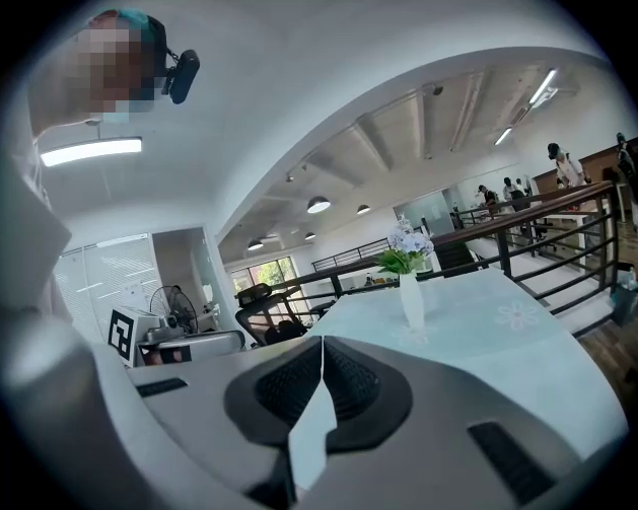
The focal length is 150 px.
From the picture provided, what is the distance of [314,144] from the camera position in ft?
4.21

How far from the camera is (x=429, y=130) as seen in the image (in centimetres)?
286.1

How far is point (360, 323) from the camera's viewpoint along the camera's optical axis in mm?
669

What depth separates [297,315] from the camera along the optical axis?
1.51 metres

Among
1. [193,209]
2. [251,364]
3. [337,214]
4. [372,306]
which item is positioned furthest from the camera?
[337,214]

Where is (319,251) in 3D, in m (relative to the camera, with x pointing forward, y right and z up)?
(6.808, 0.000, 0.135)

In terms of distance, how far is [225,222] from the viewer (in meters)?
2.23

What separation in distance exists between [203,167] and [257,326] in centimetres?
302.5

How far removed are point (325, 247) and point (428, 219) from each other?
439.3 cm

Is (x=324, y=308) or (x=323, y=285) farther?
(x=323, y=285)

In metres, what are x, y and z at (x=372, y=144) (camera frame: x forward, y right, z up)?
(3.566, 1.472, 3.076)

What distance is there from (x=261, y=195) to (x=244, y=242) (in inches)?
149.22

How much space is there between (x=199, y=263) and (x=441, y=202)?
7.56 meters

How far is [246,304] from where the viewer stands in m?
1.29

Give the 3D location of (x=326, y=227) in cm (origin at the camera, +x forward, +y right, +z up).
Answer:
(643.1, 30.1, 116.9)

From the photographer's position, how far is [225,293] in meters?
2.37

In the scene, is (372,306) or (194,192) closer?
(372,306)

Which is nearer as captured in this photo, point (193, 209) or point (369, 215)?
point (193, 209)

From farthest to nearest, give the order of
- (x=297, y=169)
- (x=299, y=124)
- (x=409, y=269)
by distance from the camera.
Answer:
(x=297, y=169), (x=299, y=124), (x=409, y=269)

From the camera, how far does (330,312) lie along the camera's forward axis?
93.5 centimetres

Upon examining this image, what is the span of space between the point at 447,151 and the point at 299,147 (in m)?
5.88

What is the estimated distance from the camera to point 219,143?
1.98 meters

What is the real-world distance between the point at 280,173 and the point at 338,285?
1353mm
